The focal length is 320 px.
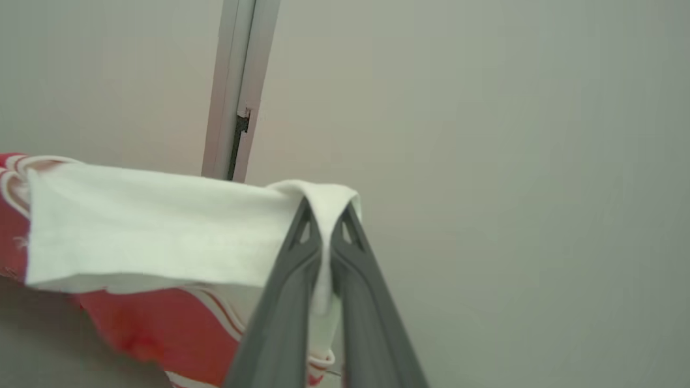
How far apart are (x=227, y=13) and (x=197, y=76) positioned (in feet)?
0.296

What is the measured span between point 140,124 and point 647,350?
88.2cm

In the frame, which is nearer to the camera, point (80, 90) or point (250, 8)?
point (250, 8)

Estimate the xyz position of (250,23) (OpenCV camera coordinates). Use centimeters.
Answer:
(-11.9, -21.6, 38.8)

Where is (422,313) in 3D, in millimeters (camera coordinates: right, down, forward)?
(127, 197, 535)

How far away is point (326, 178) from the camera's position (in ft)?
1.493

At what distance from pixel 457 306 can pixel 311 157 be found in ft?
1.101

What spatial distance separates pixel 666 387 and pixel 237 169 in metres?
0.830

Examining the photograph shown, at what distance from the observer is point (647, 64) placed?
0.379 meters

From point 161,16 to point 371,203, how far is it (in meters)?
0.373

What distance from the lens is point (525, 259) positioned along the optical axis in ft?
1.591

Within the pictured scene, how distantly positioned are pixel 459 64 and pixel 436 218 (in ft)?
0.686

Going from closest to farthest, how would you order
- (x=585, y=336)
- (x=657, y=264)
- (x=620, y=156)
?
(x=620, y=156) < (x=657, y=264) < (x=585, y=336)

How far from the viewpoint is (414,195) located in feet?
1.507

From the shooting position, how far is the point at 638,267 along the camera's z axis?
18.80 inches

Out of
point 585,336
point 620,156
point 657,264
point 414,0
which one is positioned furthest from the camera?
point 585,336

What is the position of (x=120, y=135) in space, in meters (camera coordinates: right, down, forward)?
(-0.329, -0.086, 0.445)

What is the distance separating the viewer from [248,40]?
0.396 m

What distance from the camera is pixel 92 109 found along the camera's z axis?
1.417 ft

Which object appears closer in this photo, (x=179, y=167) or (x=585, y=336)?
(x=179, y=167)

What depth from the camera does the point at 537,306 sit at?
1.688 feet

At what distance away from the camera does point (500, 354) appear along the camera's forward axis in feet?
1.821
